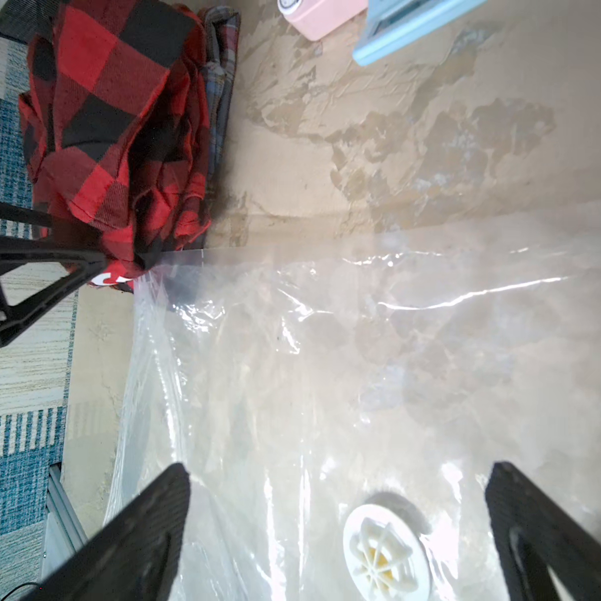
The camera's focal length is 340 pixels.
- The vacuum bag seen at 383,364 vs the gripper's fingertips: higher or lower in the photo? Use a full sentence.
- In the photo, the vacuum bag seen at 383,364 appears higher than the gripper's fingertips.
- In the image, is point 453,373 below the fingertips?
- No.
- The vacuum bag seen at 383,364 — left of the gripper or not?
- No.
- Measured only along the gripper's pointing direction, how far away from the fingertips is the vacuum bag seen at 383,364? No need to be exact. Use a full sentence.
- Looking down the gripper's axis, the fingertips are behind the vacuum bag seen at 383,364 by 10 cm.
